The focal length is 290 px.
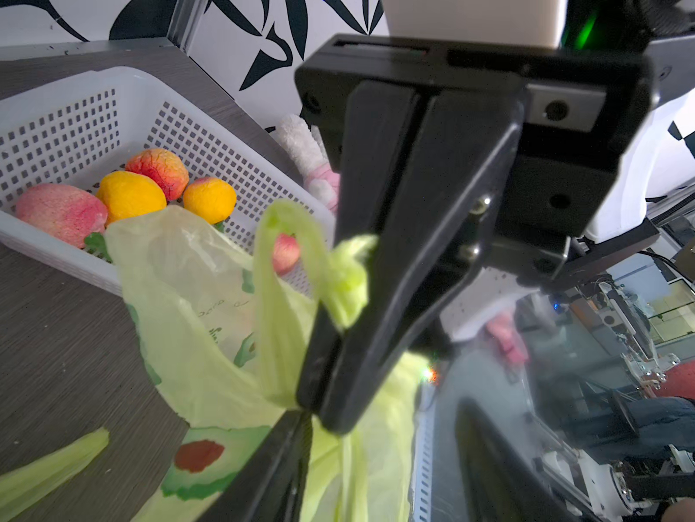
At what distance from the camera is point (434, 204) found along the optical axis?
6.1 centimetres

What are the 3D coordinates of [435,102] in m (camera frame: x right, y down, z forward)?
(0.021, -0.036, 0.067)

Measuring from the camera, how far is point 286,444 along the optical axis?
0.073 meters

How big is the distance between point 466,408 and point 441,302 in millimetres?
29

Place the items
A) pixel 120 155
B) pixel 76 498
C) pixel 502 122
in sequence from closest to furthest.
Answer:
pixel 502 122 < pixel 76 498 < pixel 120 155

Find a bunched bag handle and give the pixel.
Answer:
(351, 272)

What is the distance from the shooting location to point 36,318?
0.316 metres

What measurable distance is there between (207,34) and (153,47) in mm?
133

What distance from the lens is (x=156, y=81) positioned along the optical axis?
415mm

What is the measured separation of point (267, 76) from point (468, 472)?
2.628 feet

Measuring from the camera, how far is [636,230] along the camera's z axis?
0.267 metres

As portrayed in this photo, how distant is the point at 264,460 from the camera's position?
0.067 meters

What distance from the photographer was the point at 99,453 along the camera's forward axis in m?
0.298

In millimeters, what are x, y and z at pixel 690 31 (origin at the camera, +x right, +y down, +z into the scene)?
(147, -92, 106)

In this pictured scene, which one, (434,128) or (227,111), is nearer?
(434,128)

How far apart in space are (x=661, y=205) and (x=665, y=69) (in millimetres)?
737

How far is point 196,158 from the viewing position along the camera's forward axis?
0.465m
